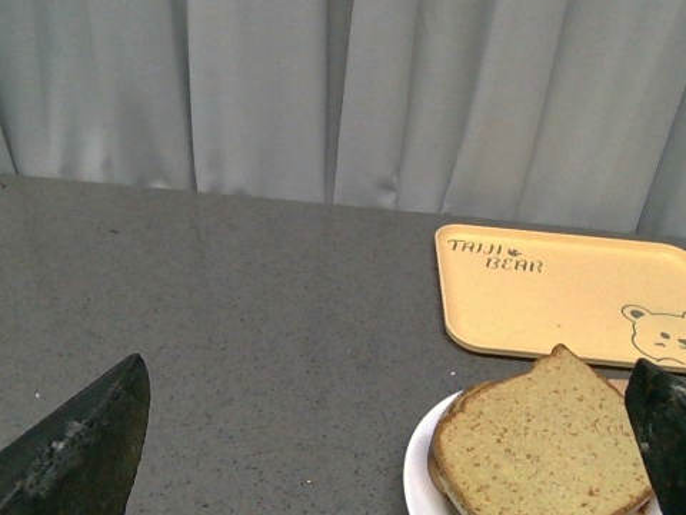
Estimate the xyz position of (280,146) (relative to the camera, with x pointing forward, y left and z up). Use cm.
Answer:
(72.8, 7.9, 14.1)

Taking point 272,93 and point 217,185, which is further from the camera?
point 217,185

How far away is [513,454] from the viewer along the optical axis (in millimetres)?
348

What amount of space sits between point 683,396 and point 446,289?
0.529 metres

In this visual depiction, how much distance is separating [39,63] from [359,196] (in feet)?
1.439

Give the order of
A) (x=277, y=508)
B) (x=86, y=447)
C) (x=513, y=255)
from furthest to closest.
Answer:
(x=513, y=255)
(x=277, y=508)
(x=86, y=447)

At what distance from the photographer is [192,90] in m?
0.700

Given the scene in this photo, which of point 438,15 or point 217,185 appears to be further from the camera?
point 217,185

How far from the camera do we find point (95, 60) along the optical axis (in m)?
0.676

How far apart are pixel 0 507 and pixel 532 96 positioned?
2.236ft

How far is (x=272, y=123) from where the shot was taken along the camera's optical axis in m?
0.712

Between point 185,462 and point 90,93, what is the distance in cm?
52.7

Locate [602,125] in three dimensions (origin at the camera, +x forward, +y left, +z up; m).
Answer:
(0.681, -0.306, 0.156)

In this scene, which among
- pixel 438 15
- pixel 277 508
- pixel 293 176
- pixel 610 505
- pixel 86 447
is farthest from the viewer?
pixel 293 176

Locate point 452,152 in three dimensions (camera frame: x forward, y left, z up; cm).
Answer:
(71.7, -13.6, 13.1)

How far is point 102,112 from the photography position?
0.725m

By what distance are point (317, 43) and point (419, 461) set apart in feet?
1.555

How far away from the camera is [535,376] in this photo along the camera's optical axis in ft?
1.294

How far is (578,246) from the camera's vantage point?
713 mm

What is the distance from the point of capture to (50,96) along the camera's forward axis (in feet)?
2.411

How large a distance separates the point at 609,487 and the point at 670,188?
21.10 inches

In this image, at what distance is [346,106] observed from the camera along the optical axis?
684mm

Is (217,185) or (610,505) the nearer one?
(610,505)
